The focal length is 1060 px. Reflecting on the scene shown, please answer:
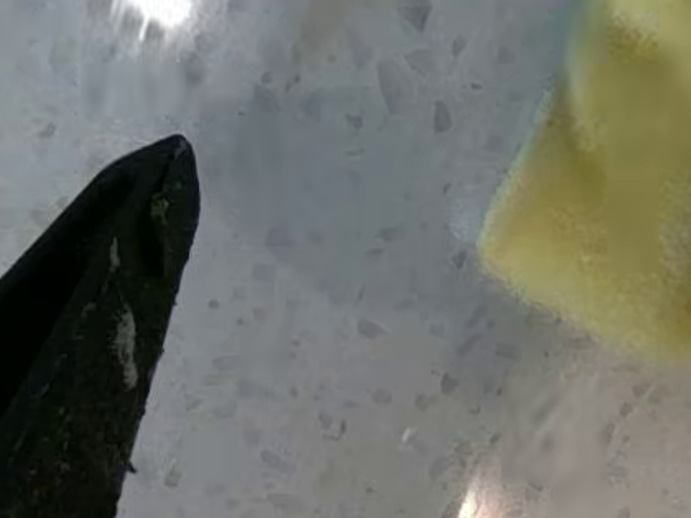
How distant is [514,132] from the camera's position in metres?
0.136

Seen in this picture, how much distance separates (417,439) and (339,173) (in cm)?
4.3

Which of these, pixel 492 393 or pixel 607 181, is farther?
pixel 492 393

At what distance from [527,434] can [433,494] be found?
18 mm

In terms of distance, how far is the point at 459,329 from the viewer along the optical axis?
0.149m

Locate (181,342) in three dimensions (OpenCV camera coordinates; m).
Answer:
(-0.022, 0.012, 0.157)

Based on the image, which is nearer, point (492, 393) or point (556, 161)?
point (556, 161)

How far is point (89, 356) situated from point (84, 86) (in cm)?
5.7

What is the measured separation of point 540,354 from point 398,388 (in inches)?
0.84

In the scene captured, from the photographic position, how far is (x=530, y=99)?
134mm

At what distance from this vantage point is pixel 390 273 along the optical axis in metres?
0.147

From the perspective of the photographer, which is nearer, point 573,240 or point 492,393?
point 573,240

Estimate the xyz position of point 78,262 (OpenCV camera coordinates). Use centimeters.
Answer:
(-2.4, 0.0, 10.5)

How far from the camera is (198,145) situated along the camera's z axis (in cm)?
14.4

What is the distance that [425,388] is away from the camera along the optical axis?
6.07 inches

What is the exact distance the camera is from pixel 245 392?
0.522 ft

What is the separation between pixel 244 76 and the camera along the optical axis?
139 mm

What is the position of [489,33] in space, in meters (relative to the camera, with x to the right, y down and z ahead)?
(0.018, -0.028, 0.132)

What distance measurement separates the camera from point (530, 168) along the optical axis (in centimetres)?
12.6

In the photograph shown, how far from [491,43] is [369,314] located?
4.2 centimetres

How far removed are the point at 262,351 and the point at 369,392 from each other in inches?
0.65
